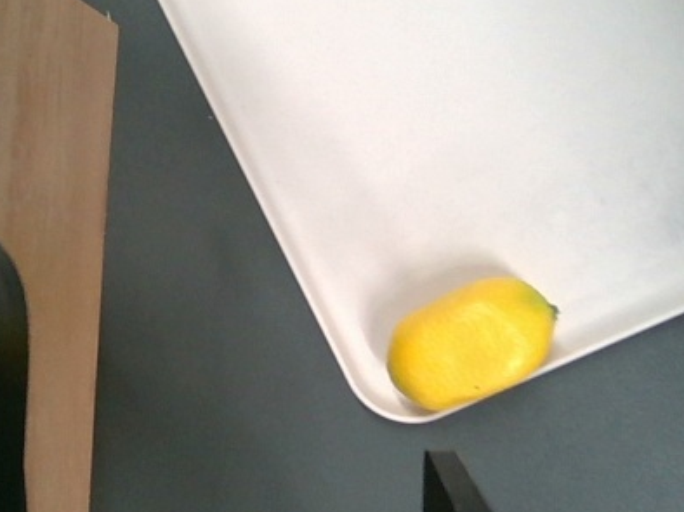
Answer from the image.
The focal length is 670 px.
Does the small yellow fruit at <471, 344> fit in 10 cm of space side to side?

yes

How far from the camera would you say the small yellow fruit at <471, 344> is? Tell me briefly.

Close to 30.9 cm.

What's the overall length of the small yellow fruit at <471, 344>? Tell me briefly.

8.2 cm.

